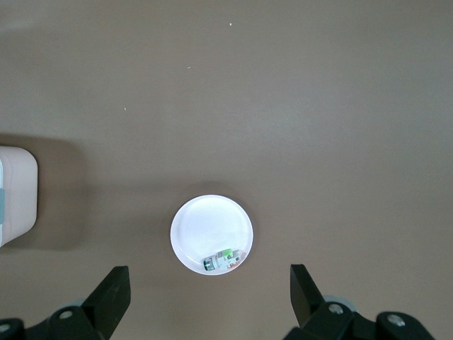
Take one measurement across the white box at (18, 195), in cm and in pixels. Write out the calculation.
Actual size ≈ 18.4 cm
Opposite edges: (18, 148), (18, 236)
Size in pixels = 236 − 148 = 88 px
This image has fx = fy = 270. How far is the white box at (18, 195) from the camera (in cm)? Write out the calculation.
Depth = focal length × actual size ÷ size in pixels = 270 × 18.4 ÷ 88 = 56.5 cm
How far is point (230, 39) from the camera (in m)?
0.589
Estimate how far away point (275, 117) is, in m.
0.603
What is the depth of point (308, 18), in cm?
58.3
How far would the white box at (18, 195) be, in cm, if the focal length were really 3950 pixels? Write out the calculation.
Depth = focal length × actual size ÷ size in pixels = 3950 × 18.4 ÷ 88 = 825.9 cm
